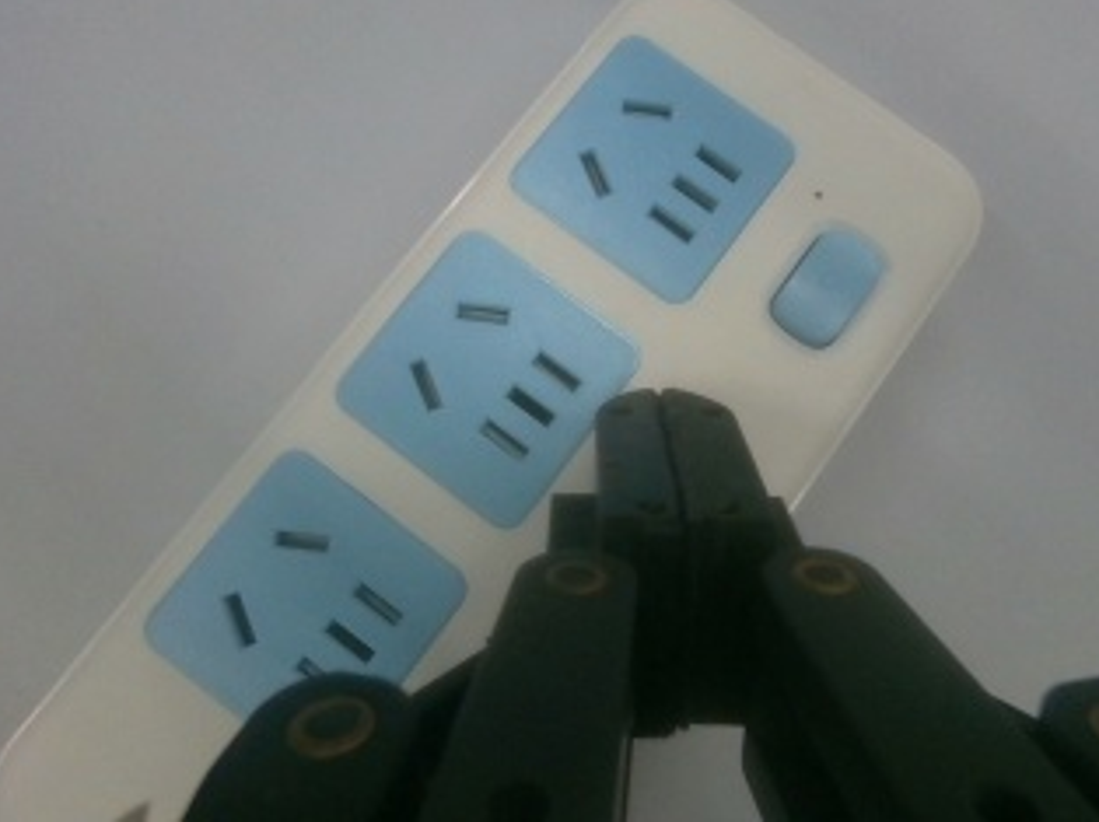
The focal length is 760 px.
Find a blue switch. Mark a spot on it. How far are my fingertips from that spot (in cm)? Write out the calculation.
Where the fingertips would meet: pixel (650, 446), depth ≈ 11.2 cm
Blue switch: pixel (834, 274), depth ≈ 11.0 cm
Forward = object depth - fingertip depth = 11.0 - 11.2 = -0.2 cm
Right of the fingertips ≈ 2.6 cm
Down from the fingertips ≈ -2.5 cm
Straight-line distance = sqrt(forward^2 + right^2 + down^2) = sqrt((-0.2)^2 + 2.6^2 + (-2.5)^2) = 3.6 cm
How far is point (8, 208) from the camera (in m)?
0.14
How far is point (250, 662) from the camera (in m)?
0.10
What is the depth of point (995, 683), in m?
0.14
